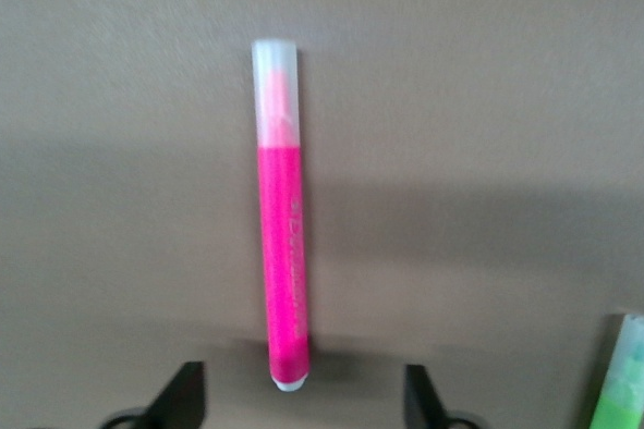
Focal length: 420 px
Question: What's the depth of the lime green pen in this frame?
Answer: 16.6 centimeters.

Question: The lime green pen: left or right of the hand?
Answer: Right.

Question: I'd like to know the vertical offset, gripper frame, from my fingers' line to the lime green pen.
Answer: 1.6 centimeters down.

